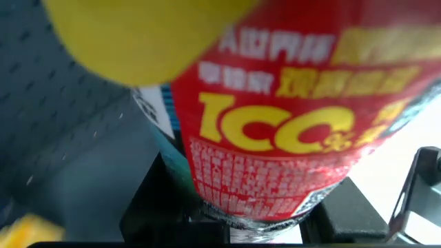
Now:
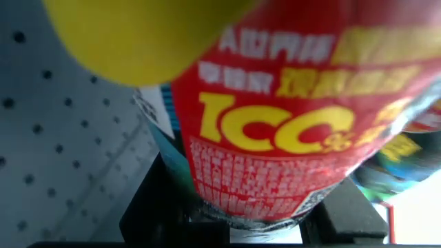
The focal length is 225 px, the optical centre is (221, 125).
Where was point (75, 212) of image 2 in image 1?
[97, 112]
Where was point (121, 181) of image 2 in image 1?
[128, 109]
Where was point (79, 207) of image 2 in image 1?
[100, 110]
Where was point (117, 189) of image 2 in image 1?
[124, 113]
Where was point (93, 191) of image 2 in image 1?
[110, 105]
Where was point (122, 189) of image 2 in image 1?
[128, 115]
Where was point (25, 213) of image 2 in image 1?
[75, 95]
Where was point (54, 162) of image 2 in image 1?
[94, 75]
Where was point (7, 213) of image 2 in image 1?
[68, 89]
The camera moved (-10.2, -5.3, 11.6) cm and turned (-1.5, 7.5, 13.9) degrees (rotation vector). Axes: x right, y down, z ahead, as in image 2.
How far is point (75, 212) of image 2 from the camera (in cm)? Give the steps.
In image 1: (97, 112)
Lens distortion: small
With the camera's turn undone = (97, 112) rotated by (1.5, -7.5, -13.9) degrees = (55, 141)
Parallax in y = 141 - 212 = -71 px
Pixels from centre = 141 - 125 = 16 px
Depth = (focal length * move down - pixels from centre * move ahead) / parallax = (225 * (-5.3) - 16 * 11.6) / (-71) = (-1192.5 - 185.6) / (-71) = -1378.1 / (-71) = 19.4 cm
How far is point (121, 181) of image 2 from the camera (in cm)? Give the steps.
In image 1: (128, 109)
Lens distortion: small
With the camera's turn undone = (128, 109) rotated by (1.5, -7.5, -13.9) degrees = (90, 130)
Parallax in y = 130 - 181 = -51 px
Pixels from centre = 130 - 125 = 5 px
Depth = (focal length * move down - pixels from centre * move ahead) / parallax = (225 * (-5.3) - 5 * 11.6) / (-51) = (-1192.5 - 58) / (-51) = -1250.5 / (-51) = 24.5 cm
